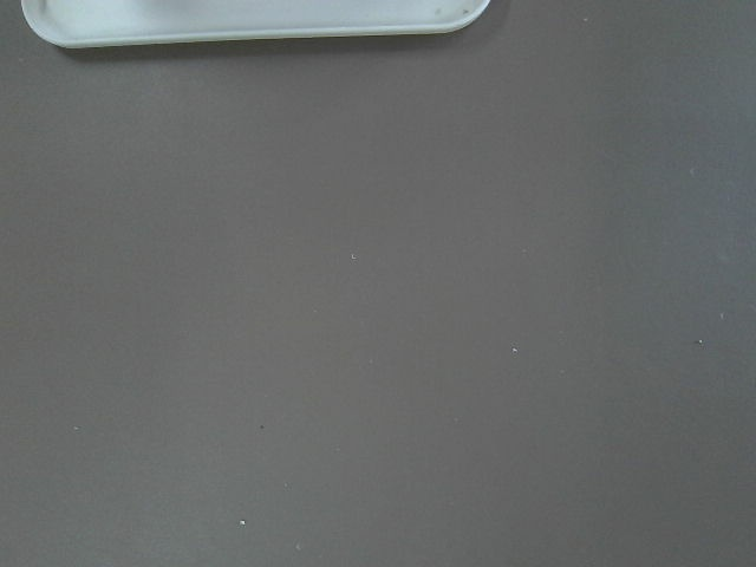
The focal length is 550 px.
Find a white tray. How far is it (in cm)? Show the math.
Location: (66, 23)
Edges: (30, 23), (467, 23)
Size in pixels = 467 − 30 = 437 px
Actual size ≈ 28.3 cm
Depth = focal length × actual size ÷ size in pixels = 550 × 28.3 ÷ 437 = 35.6 cm
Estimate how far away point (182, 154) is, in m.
0.35
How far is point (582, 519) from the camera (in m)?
0.33
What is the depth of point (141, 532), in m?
0.35
